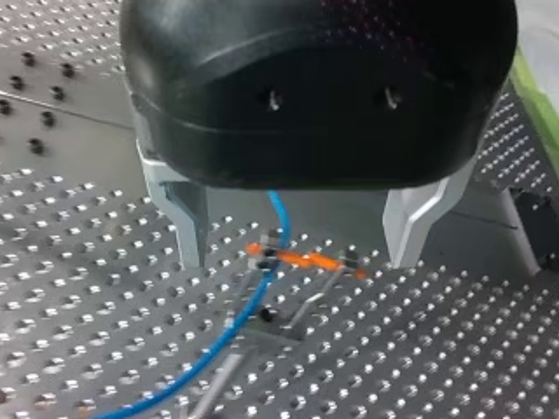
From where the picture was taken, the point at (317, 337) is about 34.9 cm away.
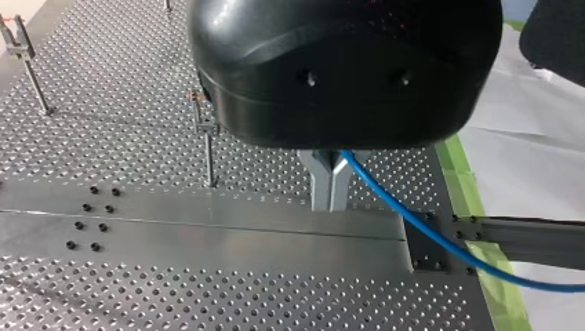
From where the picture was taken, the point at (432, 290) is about 55.6 cm away.
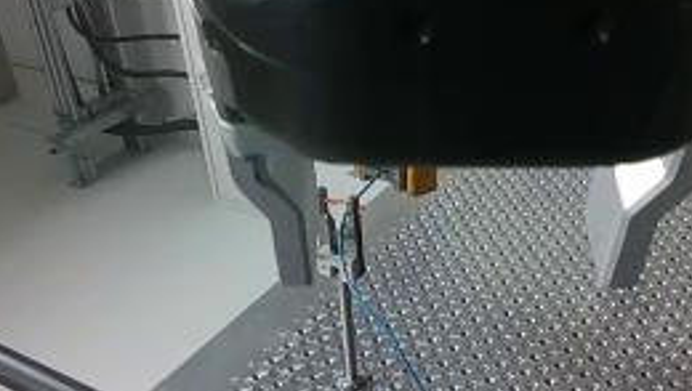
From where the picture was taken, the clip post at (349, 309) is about 57.4 cm away.
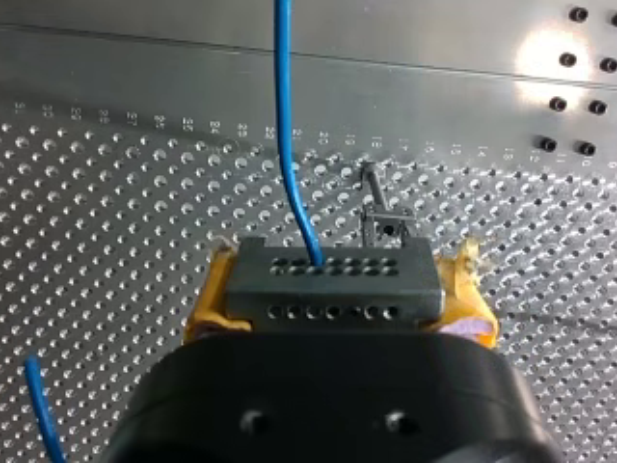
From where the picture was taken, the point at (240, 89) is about 41.9 cm away.
